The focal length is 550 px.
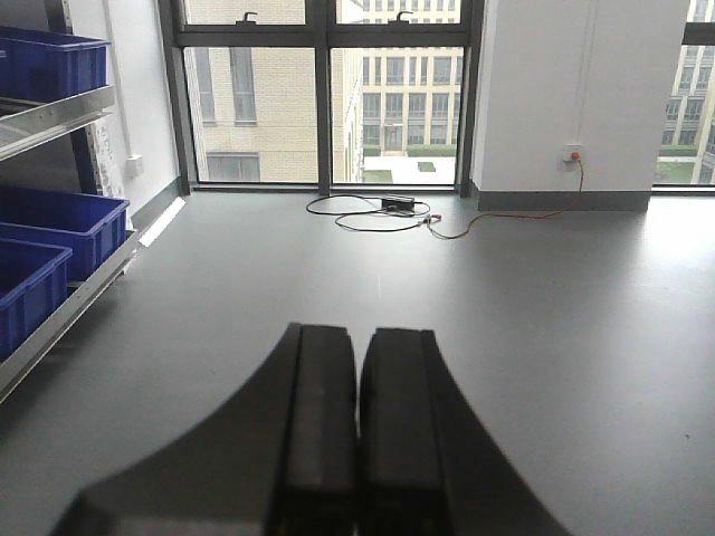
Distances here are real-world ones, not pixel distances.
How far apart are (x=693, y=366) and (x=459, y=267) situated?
899 millimetres

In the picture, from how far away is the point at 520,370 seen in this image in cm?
164.7

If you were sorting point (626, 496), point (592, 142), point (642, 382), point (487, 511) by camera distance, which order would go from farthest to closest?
point (592, 142), point (642, 382), point (626, 496), point (487, 511)

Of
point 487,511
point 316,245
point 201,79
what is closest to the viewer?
point 487,511

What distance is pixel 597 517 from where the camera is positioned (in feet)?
3.82

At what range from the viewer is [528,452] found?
133.7 centimetres

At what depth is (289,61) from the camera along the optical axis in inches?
120.76

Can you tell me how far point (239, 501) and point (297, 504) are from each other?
0.037ft

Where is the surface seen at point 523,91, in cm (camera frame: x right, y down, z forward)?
(87.8, -75.7, 277.6)

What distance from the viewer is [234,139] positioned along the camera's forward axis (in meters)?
3.24

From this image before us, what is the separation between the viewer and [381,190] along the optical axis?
3.23m

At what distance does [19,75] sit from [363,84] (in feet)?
6.18

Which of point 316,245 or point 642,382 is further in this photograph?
point 316,245

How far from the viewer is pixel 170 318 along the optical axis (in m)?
1.94

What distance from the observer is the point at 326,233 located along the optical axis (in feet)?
8.77

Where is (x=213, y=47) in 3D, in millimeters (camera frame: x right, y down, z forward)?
(-739, -1074, 3052)

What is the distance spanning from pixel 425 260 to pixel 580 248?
720 mm

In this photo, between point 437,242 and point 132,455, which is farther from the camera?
point 437,242

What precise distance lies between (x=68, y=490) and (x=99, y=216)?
0.97 metres

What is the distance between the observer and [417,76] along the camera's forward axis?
120.44 inches

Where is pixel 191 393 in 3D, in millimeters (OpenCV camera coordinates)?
(-439, 427, 1552)

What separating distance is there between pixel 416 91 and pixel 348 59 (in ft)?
1.36

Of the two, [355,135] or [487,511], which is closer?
[487,511]
